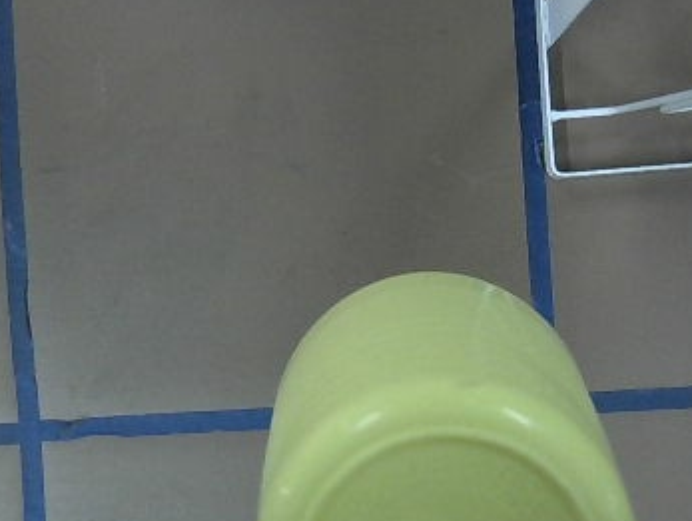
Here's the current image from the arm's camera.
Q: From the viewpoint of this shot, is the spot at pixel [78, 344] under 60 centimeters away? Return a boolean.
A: True
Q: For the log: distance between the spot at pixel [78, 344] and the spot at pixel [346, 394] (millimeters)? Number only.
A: 315
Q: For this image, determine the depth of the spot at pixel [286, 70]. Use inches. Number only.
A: 17
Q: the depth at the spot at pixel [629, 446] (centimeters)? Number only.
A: 42
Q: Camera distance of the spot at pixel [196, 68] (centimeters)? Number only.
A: 43
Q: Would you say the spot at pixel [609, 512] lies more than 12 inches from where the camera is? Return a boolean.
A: False
